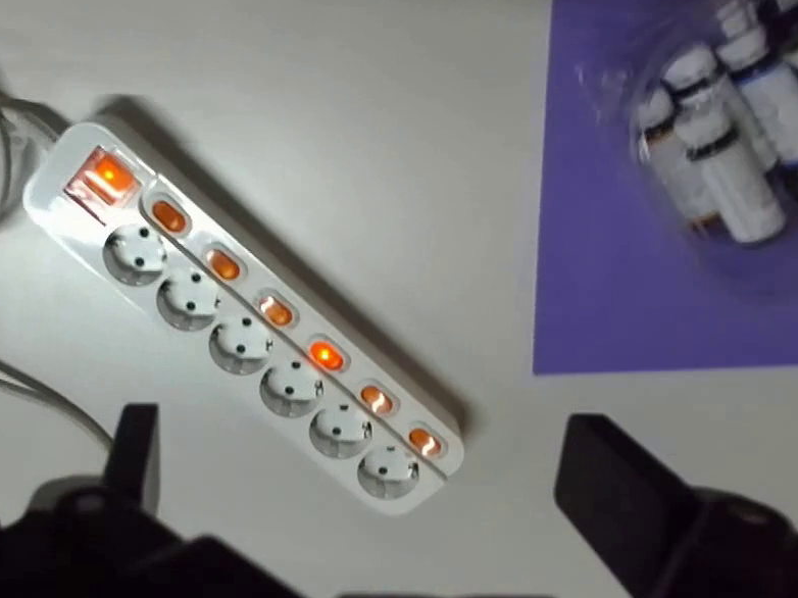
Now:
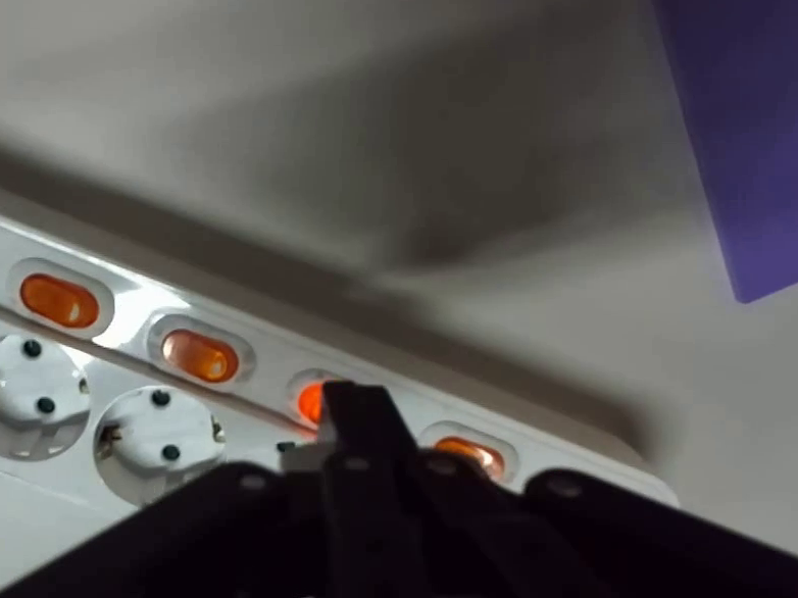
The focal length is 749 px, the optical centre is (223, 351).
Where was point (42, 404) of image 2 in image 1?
[189, 304]
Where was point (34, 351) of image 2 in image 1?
[196, 279]
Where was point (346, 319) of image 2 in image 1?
[346, 316]
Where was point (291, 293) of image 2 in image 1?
[325, 294]
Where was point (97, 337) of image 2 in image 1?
[233, 286]
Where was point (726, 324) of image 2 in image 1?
[524, 382]
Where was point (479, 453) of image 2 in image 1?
[379, 396]
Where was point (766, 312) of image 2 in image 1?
[544, 384]
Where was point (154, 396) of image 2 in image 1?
[244, 319]
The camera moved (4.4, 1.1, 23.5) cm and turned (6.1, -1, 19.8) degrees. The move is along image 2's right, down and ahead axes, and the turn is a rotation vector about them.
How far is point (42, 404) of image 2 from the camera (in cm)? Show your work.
Match in image 1: (189, 304)
Lens distortion: small
Corrected for the turn = (189, 304) rotated by (-6.1, 1, -19.8) degrees = (202, 394)
Disparity in x = 202 - 42 = 160 px
Pixels from centre = 202 - 223 = -21 px
Depth = (focal length * move right - pixels from centre * move ahead) / disparity = (749 * 4.4 - (-21) * 23.5) / 160 = (3295.6 - (-493.5)) / 160 = 3789.1 / 160 = 23.7 cm
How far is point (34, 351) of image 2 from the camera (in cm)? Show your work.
Match in image 1: (196, 279)
Lens distortion: small
Corrected for the turn = (196, 279) rotated by (-6.1, 1, -19.8) degrees = (200, 369)
Disparity in x = 200 - 34 = 166 px
Pixels from centre = 200 - 223 = -23 px
Depth = (focal length * move right - pixels from centre * move ahead) / disparity = (749 * 4.4 - (-23) * 23.5) / 166 = (3295.6 - (-540.5)) / 166 = 3836.1 / 166 = 23.1 cm
